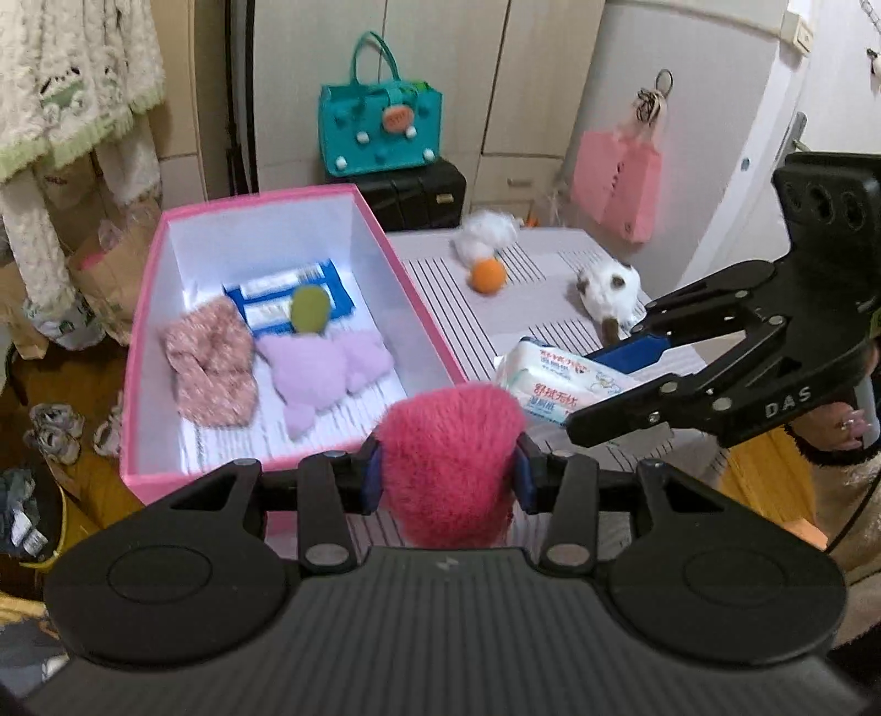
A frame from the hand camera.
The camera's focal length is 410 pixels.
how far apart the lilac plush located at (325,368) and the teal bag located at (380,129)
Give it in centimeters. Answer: roughly 76.8 cm
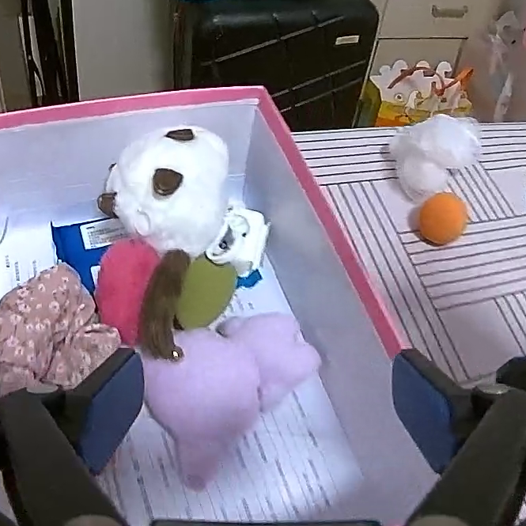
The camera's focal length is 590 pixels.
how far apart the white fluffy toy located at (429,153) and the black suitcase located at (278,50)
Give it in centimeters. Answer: roughly 57.7 cm
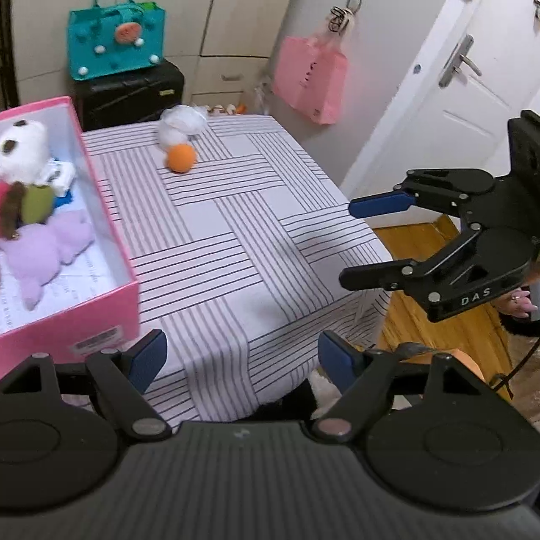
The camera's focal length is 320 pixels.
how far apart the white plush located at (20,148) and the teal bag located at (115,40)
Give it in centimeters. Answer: roughly 68.3 cm
